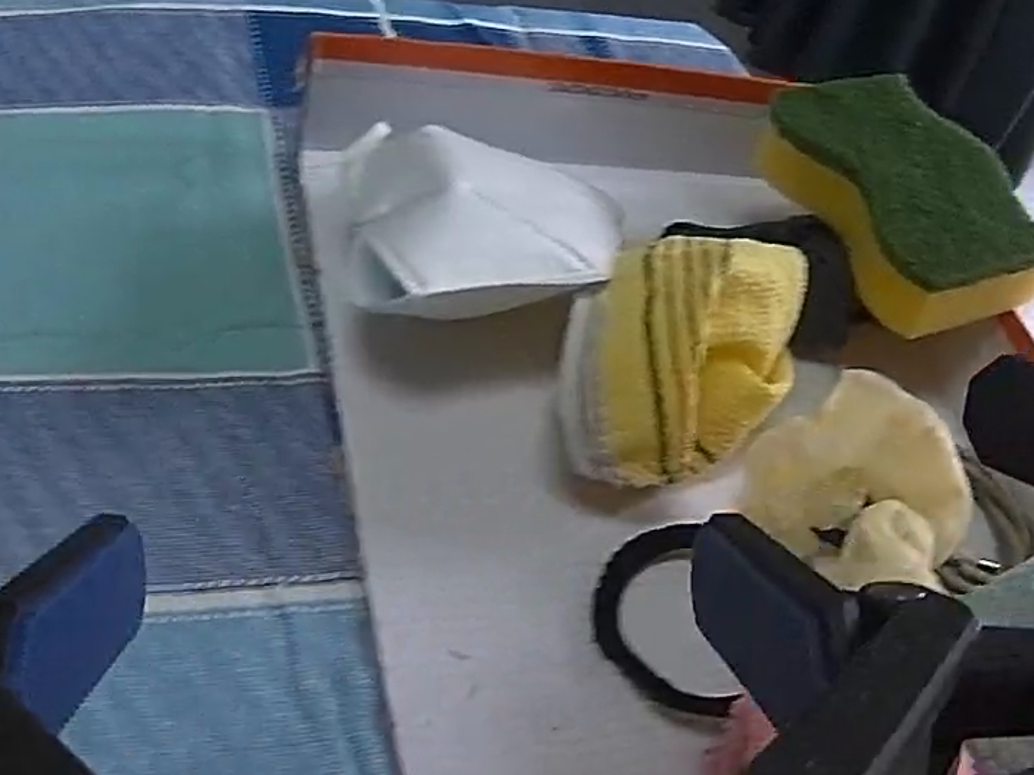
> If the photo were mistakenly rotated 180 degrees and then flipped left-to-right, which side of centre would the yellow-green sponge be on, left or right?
right
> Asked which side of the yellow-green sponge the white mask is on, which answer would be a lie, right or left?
right
